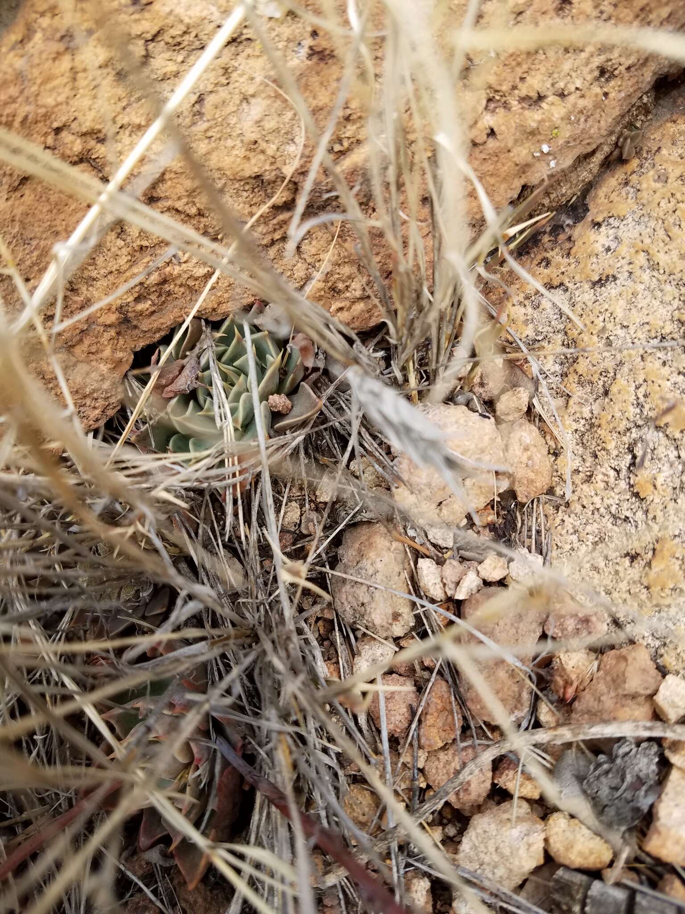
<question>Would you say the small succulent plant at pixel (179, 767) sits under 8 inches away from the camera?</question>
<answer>Nope</answer>
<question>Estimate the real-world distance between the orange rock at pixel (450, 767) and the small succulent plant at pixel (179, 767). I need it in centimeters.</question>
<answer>10.4 centimeters</answer>
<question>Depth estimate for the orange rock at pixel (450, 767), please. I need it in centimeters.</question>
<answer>Roughly 32.0 centimeters from the viewpoint.</answer>
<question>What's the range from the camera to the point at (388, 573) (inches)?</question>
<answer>That's 13.3 inches.</answer>
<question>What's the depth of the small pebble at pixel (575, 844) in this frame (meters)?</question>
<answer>It's about 0.291 meters away.</answer>
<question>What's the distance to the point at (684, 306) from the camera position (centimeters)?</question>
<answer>Somewhere near 31.7 centimeters.</answer>
